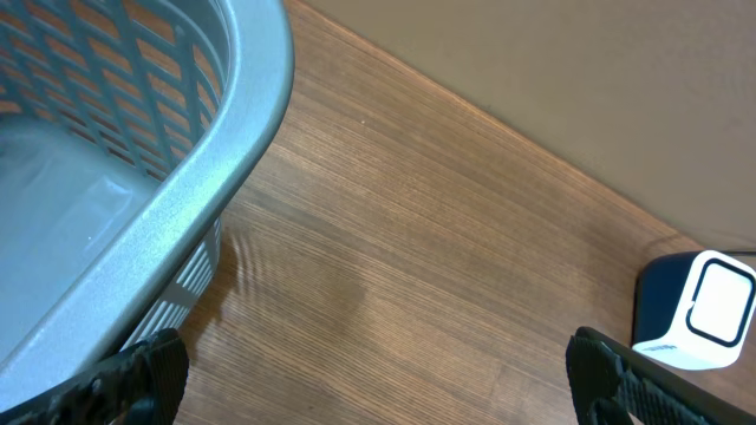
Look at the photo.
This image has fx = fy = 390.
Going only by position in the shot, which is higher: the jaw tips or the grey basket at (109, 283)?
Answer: The grey basket at (109, 283).
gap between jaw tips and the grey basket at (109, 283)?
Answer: 0.066 metres.
